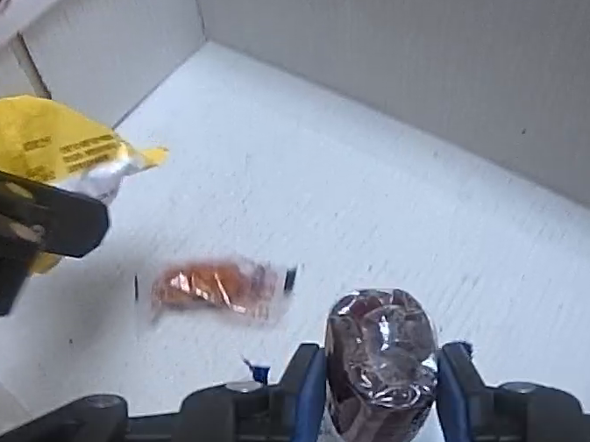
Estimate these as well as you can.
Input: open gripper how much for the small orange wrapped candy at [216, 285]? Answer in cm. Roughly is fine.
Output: 2 cm
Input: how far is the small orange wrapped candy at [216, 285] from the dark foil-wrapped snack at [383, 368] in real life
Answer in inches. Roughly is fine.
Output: 5 in
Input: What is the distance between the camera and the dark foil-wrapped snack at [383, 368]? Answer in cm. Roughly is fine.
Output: 14 cm
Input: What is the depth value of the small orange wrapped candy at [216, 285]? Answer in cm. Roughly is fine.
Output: 24 cm
